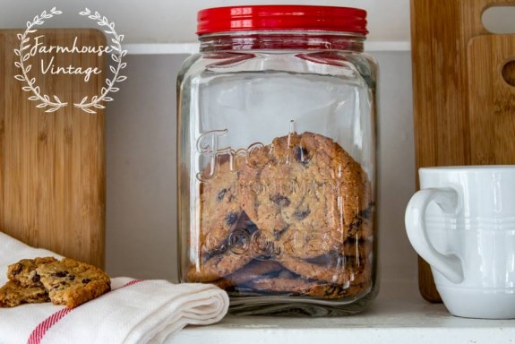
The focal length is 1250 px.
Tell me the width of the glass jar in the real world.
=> 160 mm
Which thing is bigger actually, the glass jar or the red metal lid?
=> The glass jar
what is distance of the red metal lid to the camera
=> 1010 mm
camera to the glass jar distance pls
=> 1017 mm
